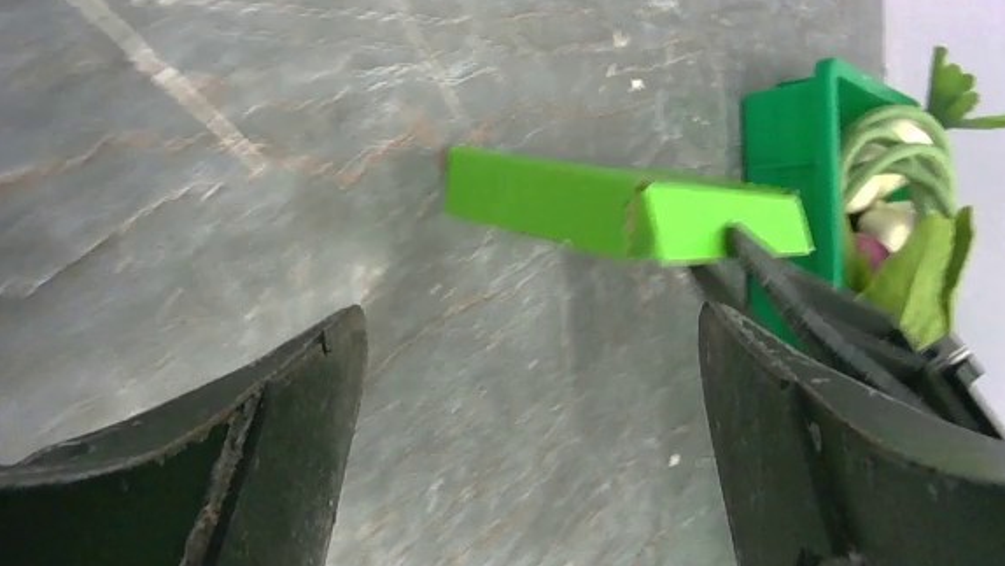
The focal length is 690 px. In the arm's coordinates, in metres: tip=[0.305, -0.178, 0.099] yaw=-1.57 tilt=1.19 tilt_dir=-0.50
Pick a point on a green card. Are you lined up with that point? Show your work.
Green card: pixel (643, 214)
Where the gripper would land if lowered vertically: (303, 315)
Error right in the image ≈ 0.057 m
Error up in the image ≈ 0.029 m
Image right, in the arm's axes = (cos(yaw), sin(yaw)) = (cos(-1.57), sin(-1.57)) = (0.001, -1.000)
Image up, in the arm's axes = (-sin(yaw), cos(yaw)) = (1.000, 0.001)
Move = error right · image right + error up · image up = 0.057 · (0.001, -1.000) + 0.029 · (1.000, 0.001) = (0.029, -0.057) m
Target = tip + move = (0.305, -0.178) + (0.029, -0.057) = (0.334, -0.235) m
Distance to move = √(0.029² + (-0.057)²) = 0.064 m
Lined up (within 0.02 m)? 0.064 ≥ 0.02, so no
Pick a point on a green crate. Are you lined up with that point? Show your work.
Green crate: pixel (795, 121)
Where the gripper would land if lowered vertically: (303, 315)
Error right in the image ≈ 0.303 m
Error up in the image ≈ 0.109 m
Image right, in the arm's axes = (cos(yaw), sin(yaw)) = (cos(-1.57), sin(-1.57)) = (0.001, -1.000)
Image up, in the arm's axes = (-sin(yaw), cos(yaw)) = (1.000, 0.001)
Move = error right · image right + error up · image up = 0.303 · (0.001, -1.000) + 0.109 · (1.000, 0.001) = (0.109, -0.303) m
Target = tip + move = (0.305, -0.178) + (0.109, -0.303) = (0.414, -0.481) m
Distance to move = √(0.109² + (-0.303)²) = 0.322 m
Lined up (within 0.02 m)? 0.322 ≥ 0.02, so no
